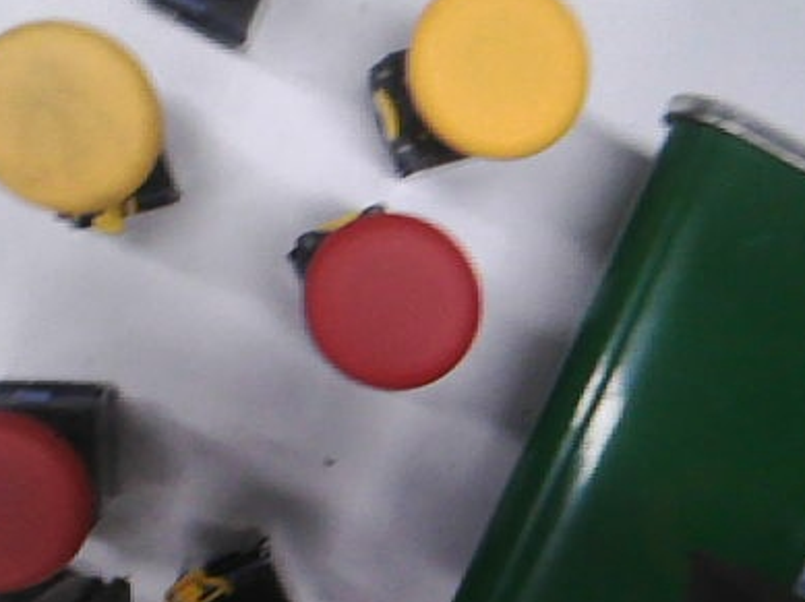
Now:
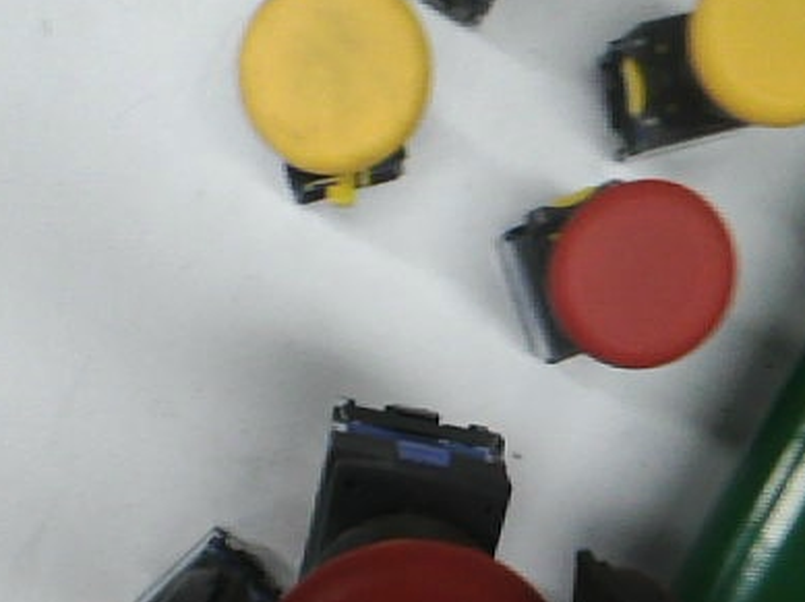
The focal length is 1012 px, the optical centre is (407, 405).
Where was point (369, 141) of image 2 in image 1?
[104, 183]
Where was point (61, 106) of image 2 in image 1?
out of view
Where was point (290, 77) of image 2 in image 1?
[17, 128]
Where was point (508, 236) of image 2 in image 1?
[288, 257]
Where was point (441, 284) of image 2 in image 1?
[234, 303]
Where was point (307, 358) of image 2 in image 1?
[103, 382]
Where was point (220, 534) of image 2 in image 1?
hidden
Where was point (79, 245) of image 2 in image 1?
out of view
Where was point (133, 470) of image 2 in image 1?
out of view
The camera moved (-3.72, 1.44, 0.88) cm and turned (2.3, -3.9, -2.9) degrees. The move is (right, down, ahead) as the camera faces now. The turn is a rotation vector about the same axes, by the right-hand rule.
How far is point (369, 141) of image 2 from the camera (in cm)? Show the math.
Same point in image 1: (104, 183)
Lens distortion: small
Without the rotation = (104, 183) rotated by (-2.3, 3.9, 2.9) degrees = (190, 216)
Disparity in x = 190 − 369 = -179 px
Pixels from centre = 190 − 407 = -217 px
Depth = (focal length × move right − pixels from centre × move ahead) ÷ disparity = (1012 × (-3.72) − (-217) × 0.88) ÷ (-179) = (-3764.64 − (-190.96)) ÷ (-179) = -3573.68 ÷ (-179) = 20.0 cm
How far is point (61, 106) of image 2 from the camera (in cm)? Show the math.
Same point in image 1: out of view, so can't triangulate
Depth by eye ≈ 26.6 cm
